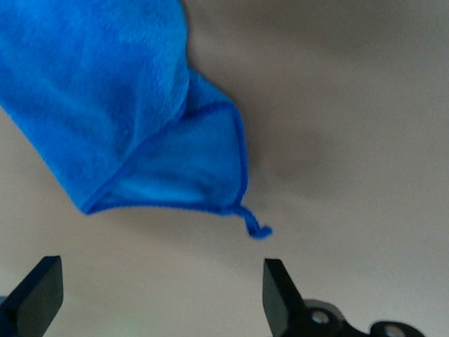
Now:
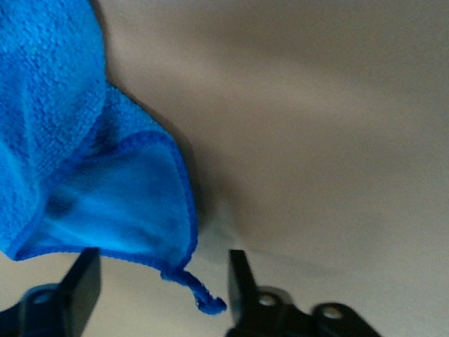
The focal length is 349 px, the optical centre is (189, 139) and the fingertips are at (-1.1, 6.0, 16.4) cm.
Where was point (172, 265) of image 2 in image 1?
[224, 206]
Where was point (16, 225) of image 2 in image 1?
[97, 182]
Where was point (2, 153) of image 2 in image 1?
[91, 122]
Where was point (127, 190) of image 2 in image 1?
[189, 149]
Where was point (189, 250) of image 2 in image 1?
[239, 193]
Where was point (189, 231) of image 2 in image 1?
[240, 179]
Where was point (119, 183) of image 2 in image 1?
[184, 144]
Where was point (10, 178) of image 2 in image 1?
[93, 143]
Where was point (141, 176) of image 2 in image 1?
[204, 137]
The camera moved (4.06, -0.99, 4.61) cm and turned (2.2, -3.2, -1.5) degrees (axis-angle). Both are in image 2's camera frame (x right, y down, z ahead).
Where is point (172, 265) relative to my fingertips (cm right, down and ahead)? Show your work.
In image 1: (224, 206)
Lens distortion: small
Corrected for the turn = (224, 206) rotated by (-2.2, 3.2, 1.5) degrees = (242, 222)
Parallax in x = 242 − 172 = 70 px
Pixels from centre = 242 − 189 = 53 px
Depth = (focal length × move right − pixels from centre × move ahead) ÷ parallax = (349 × 4.06 − 53 × 4.61) ÷ 70 = (1416.94 − 244.33) ÷ 70 = 1172.61 ÷ 70 = 16.8 cm
Right of the camera = (x − centre x) × depth ÷ focal length = (172 − 189) × 16.8 ÷ 349 = -0.8 cm
Down from the camera = (y − centre y) × depth ÷ focal length = (265 − 139) × 16.8 ÷ 349 = 6.1 cm
From the fingertips = (right, down, depth) − fingertips = (-0.8, 6.1, 16.8) − (-1.1, 6.0, 16.4) = (0.3, 0.1, 0.4) cm
Between the fingers? yes
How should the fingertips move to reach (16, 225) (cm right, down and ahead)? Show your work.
In image 1: (97, 182)
Lens distortion: small
Corrected for the turn = (97, 182) rotated by (-2.2, 3.2, 1.5) degrees = (116, 193)
Parallax in x = 116 − 16 = 100 px
Pixels from centre = 116 − 189 = -73 px
Depth = (focal length × move right − pixels from centre × move ahead) ÷ parallax = (349 × 4.06 − (-73) × 4.61) ÷ 100 = (1416.94 − (-336.53)) ÷ 100 = 1753.47 ÷ 100 = 17.5 cm
Right of the camera = (x − centre x) × depth ÷ focal length = (16 − 189) × 17.5 ÷ 349 = -8.7 cm
Down from the camera = (y − centre y) × depth ÷ focal length = (225 − 139) × 17.5 ÷ 349 = 4.3 cm
From the fingertips = (right, down, depth) − fingertips = (-8.7, 4.3, 17.5) − (-1.1, 6.0, 16.4) = (-7.6, -1.7, 1.1) cm
Between the fingers? no
